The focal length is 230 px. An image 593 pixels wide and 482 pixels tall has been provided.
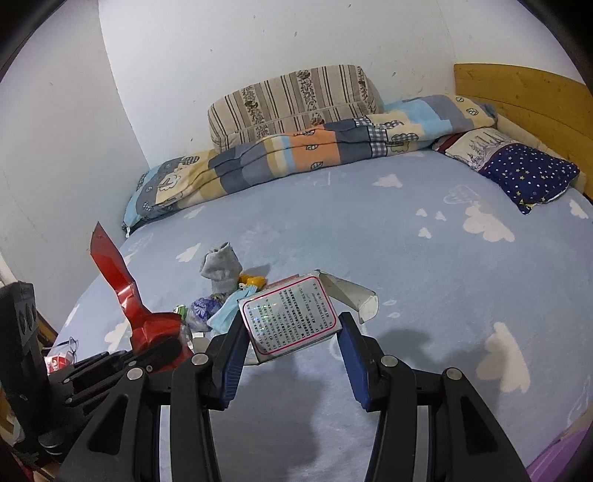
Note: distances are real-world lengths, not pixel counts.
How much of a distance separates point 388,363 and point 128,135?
153.8 cm

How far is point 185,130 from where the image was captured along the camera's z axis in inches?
40.67

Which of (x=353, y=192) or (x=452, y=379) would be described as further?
(x=353, y=192)

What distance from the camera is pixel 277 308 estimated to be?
0.375 feet

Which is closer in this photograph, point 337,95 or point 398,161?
point 398,161

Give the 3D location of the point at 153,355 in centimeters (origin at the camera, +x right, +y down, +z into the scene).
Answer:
(-10.0, 7.3, 13.1)

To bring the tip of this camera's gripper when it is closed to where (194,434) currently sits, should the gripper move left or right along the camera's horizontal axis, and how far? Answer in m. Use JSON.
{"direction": "left", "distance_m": 0.027}

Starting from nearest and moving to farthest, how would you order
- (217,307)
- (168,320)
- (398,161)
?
1. (168,320)
2. (217,307)
3. (398,161)

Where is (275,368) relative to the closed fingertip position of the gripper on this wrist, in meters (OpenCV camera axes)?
(-0.022, 0.107, 0.135)

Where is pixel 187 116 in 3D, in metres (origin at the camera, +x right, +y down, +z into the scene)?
(-0.573, -0.758, 0.982)

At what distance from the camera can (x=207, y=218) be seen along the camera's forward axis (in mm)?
727

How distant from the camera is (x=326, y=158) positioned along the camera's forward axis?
0.76m

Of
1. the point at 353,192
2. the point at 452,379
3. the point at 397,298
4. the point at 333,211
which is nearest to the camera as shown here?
the point at 452,379

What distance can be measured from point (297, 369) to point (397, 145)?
0.80m

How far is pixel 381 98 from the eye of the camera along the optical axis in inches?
35.22

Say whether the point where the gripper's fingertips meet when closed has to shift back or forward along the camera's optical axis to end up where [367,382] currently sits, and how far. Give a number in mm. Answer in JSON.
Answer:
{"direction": "back", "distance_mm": 64}

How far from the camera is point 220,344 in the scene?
0.294ft

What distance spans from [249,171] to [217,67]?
0.68 m

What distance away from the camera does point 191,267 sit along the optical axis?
514 millimetres

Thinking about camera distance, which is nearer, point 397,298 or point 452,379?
point 452,379

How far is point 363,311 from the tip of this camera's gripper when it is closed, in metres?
0.05

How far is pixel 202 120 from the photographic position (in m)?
1.00

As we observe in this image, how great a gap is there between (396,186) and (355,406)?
1.765 ft

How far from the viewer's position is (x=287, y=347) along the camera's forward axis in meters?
0.11

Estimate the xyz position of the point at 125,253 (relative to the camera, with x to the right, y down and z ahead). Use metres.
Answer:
(-0.697, -0.007, 0.765)

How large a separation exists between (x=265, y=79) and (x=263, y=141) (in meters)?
0.44

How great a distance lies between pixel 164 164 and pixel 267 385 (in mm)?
1243
